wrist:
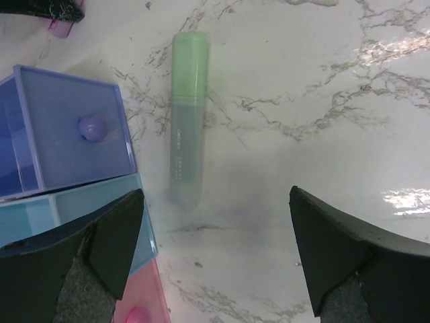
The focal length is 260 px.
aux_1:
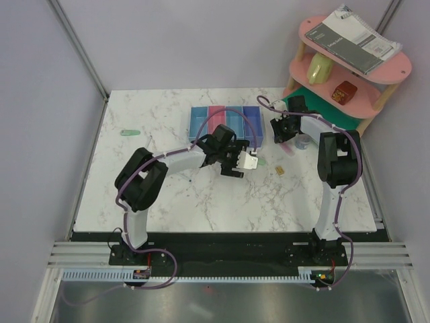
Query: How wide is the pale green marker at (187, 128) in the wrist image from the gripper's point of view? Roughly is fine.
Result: About 22 millimetres.
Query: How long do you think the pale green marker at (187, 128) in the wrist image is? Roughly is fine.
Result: About 121 millimetres.
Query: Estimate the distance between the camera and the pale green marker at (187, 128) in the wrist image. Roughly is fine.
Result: About 178 millimetres.
